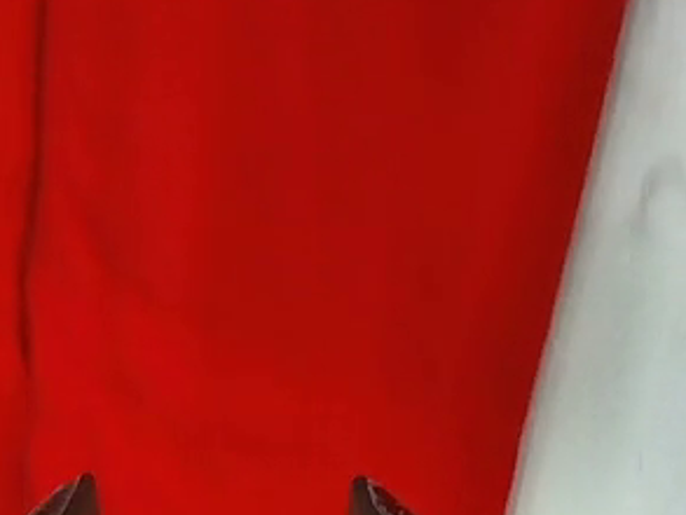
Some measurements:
1. How far from the surface at x=525, y=244 is the surface at x=223, y=431? Tell me briefly.
The distance is about 8.5 cm.
2. How far off is the surface at x=10, y=237 from whoever took this picture? Tell me briefly.
23.4 cm or so.
3. What's the spatial distance between the surface at x=10, y=237 and the surface at x=490, y=312? Tell me briefly.
Looks like 12.4 cm.
4. How far away does the surface at x=525, y=244 sit from the point where this was shot? Tell me briefly.
About 19.9 cm from the camera.
5. What's the distance from my viewpoint to the surface at x=680, y=502? Tell me briefly.
19.6 cm or so.
